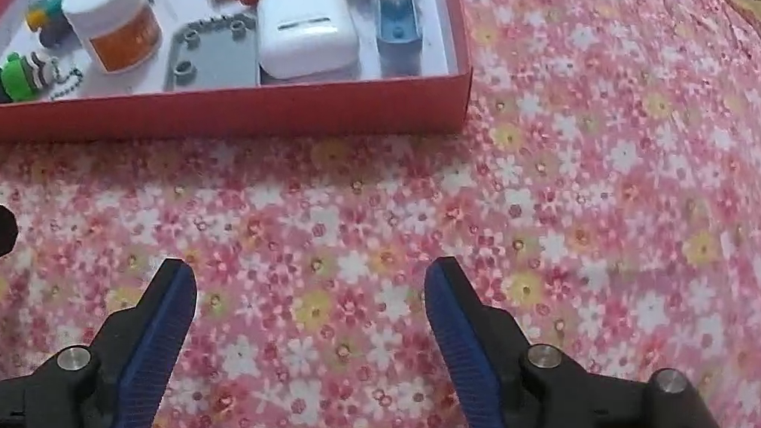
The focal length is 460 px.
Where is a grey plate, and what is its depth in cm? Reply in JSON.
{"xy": [211, 56], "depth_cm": 21.3}
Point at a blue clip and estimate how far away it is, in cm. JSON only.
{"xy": [399, 25], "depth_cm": 19.8}
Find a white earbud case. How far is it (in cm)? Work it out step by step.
Pixel: (308, 29)
Endpoints: (257, 32), (353, 24)
Apparent size = √((353 − 257)² + (32 − 24)²) = 96 px
Actual size ≈ 4.1 cm
Depth = focal length × actual size ÷ apparent size = 460 × 4.1 ÷ 96 = 19.6 cm
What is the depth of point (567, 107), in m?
0.169
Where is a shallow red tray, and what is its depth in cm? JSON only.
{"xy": [192, 112], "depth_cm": 17.3}
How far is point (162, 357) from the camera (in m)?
0.088
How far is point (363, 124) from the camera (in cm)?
17.3
